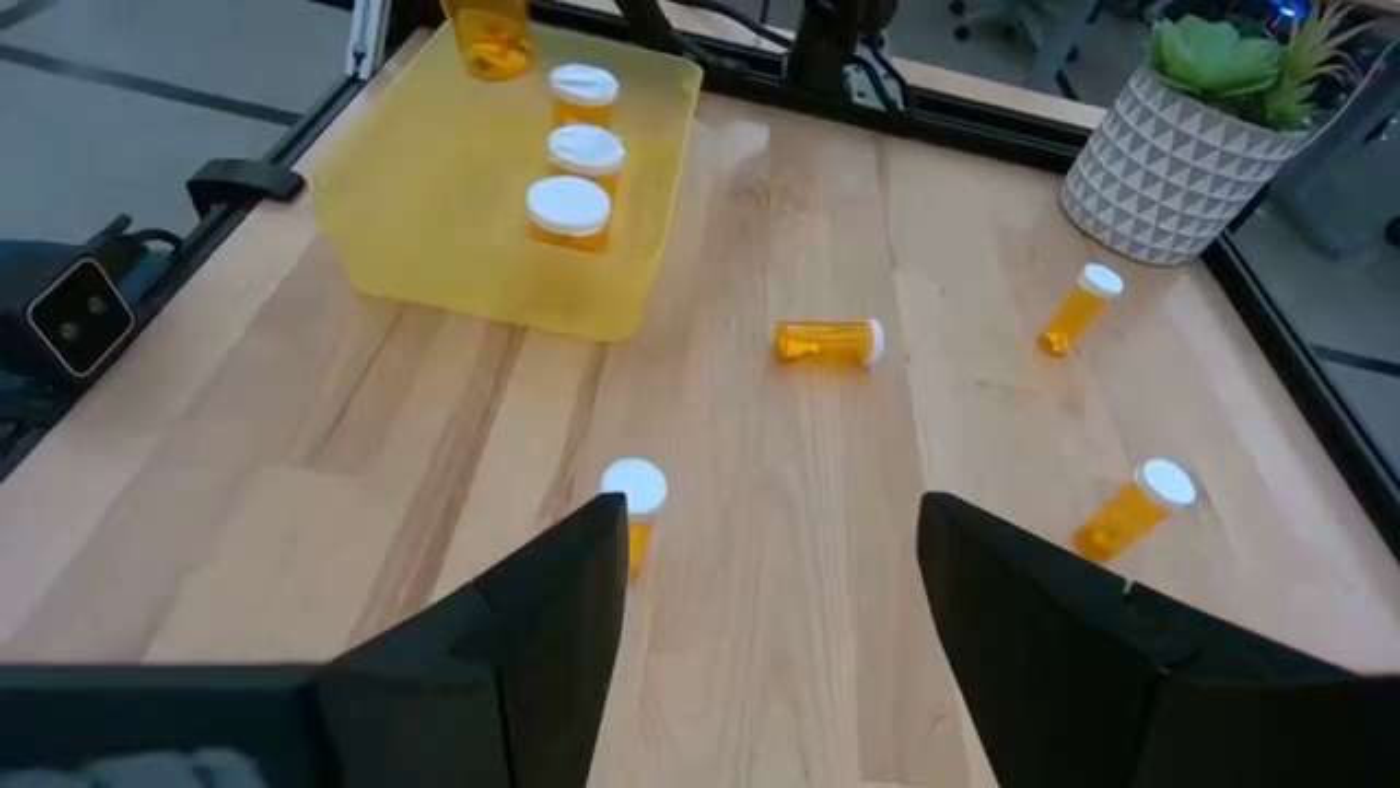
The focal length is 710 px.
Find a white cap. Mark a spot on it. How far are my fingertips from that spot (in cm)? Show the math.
Where the fingertips would meet: pixel (772, 518), depth: about 10.9 cm
White cap: pixel (565, 200), depth: about 38.4 cm
Forward = object depth - fingertip depth = 38.4 - 10.9 = 27.5 cm
Right of the fingertips: about -8.5 cm
Down from the fingertips: about -12.5 cm
Distance = sqrt(forward^2 + right^2 + down^2) = sqrt(27.5^2 + (-8.5)^2 + (-12.5)^2) = 31.4 cm
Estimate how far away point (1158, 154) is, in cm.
53.6
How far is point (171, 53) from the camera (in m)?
1.950
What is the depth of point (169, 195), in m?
1.578
